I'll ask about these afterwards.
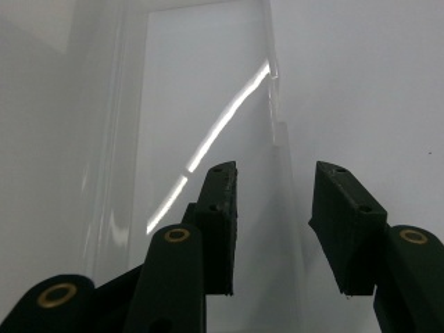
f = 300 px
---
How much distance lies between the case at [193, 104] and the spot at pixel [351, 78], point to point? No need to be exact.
Approx. 8 cm.
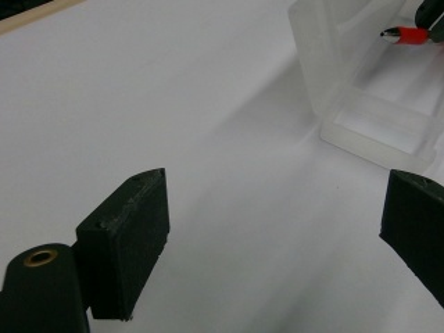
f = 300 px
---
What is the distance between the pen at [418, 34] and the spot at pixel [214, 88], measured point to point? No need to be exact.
Approx. 16 cm.
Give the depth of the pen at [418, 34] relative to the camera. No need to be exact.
Approx. 22 cm.
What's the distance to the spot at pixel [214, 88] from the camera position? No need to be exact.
Approx. 26 cm.
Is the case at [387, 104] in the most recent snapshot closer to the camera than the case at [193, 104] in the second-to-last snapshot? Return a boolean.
False
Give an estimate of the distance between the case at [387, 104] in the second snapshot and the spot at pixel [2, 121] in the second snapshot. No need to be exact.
Approx. 31 cm.
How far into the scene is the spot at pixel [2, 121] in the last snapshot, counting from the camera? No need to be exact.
Approx. 25 cm.
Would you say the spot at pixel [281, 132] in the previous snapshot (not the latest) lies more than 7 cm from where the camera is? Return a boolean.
True
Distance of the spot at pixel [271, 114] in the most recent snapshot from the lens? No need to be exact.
Approx. 23 cm.
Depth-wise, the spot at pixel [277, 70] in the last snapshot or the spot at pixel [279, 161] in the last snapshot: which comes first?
The spot at pixel [279, 161] in the last snapshot.
